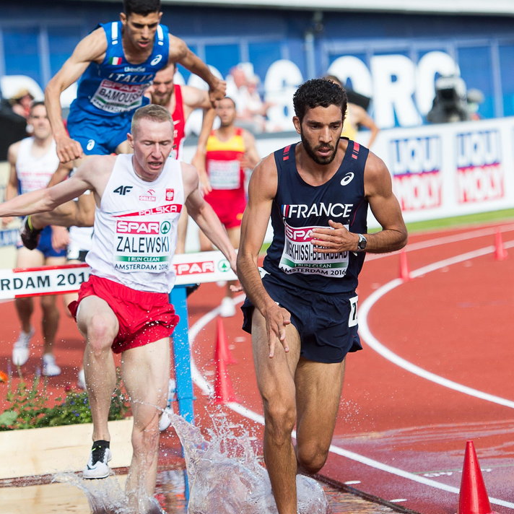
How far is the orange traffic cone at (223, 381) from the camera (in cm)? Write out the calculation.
Endpoints: (216, 359), (227, 403)
Real span ≈ 37.7 cm
Apparent span = √((227 − 216)² + (403 − 359)²) = 45 px
Focal length ≈ 2520 px
Depth = focal length × real span ÷ apparent span = 2520 × 37.7 ÷ 45 = 2111.2 cm
